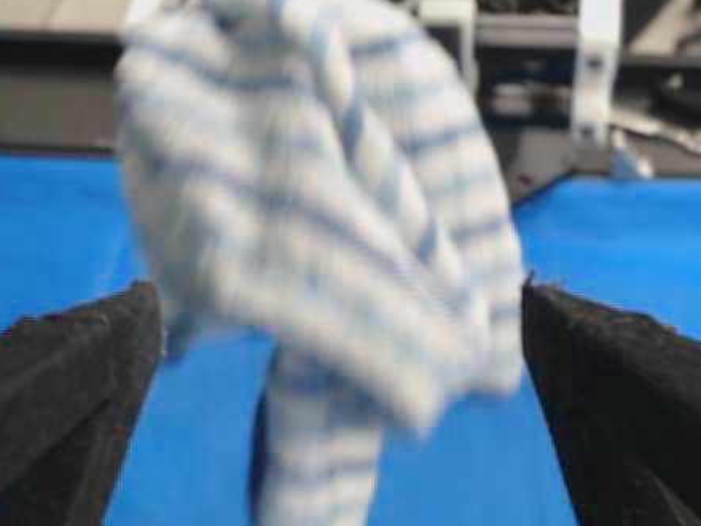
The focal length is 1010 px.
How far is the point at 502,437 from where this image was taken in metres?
0.554

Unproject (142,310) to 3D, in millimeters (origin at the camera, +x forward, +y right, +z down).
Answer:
(153, -31, 7)

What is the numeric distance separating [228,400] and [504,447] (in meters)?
0.155

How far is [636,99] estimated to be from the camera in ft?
2.753

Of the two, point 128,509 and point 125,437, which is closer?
point 125,437

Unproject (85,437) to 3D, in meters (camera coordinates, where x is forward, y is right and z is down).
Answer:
(0.139, -0.037, 0.024)

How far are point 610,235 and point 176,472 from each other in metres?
0.333

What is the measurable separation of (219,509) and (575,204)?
338 mm

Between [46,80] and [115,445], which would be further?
[46,80]

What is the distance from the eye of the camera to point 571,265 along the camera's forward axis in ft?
2.171

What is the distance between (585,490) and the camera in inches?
5.36

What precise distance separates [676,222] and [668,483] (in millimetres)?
619

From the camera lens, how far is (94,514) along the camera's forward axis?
0.451 feet

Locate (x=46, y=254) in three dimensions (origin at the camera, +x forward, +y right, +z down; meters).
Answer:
(0.667, -0.201, -0.006)

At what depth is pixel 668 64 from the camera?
33.62 inches

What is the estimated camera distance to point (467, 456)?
1.785ft

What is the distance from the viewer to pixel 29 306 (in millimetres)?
629

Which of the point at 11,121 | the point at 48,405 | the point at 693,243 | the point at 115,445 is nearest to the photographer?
the point at 48,405

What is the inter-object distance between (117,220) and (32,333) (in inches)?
22.74

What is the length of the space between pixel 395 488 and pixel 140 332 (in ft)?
1.293

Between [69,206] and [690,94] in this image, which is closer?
[69,206]

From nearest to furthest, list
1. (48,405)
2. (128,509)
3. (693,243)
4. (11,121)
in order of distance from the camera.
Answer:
(48,405) → (128,509) → (693,243) → (11,121)

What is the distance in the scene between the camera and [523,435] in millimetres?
555
